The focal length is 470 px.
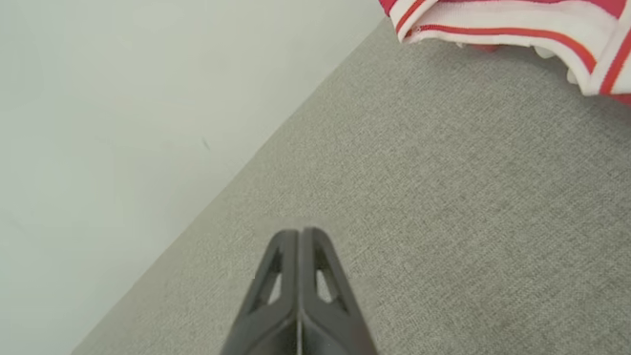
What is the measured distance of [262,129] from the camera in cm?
65.7

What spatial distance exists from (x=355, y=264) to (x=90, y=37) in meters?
0.48

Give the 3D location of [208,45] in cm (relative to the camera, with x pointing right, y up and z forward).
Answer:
(-13.3, 16.3, 60.3)

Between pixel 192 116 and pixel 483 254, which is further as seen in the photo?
pixel 192 116

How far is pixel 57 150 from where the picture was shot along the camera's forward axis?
619mm

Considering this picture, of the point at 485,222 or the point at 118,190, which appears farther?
the point at 118,190

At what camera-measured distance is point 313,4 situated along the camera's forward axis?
1.987 feet

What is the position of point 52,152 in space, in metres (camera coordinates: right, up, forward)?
(-0.346, 0.033, 0.619)

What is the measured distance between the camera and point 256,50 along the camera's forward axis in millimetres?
615

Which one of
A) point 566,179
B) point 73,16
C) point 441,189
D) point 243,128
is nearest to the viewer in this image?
point 566,179

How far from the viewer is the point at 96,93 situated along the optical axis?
60.2 centimetres

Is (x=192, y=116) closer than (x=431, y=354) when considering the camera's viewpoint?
No

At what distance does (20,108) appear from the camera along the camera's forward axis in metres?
0.59

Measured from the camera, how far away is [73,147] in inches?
24.47

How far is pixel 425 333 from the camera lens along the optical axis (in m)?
0.21

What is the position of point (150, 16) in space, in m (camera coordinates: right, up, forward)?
(-0.197, 0.191, 0.580)

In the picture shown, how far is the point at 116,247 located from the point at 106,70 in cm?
25.5

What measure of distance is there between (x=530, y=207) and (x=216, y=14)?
19.18 inches

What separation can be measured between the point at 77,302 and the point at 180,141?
31.4 centimetres

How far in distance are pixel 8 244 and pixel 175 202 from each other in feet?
0.80

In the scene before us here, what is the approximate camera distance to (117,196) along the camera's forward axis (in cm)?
65.6

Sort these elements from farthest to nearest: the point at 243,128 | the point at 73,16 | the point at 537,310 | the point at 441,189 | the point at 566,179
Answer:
1. the point at 243,128
2. the point at 73,16
3. the point at 441,189
4. the point at 566,179
5. the point at 537,310

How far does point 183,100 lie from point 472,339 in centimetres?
52.1
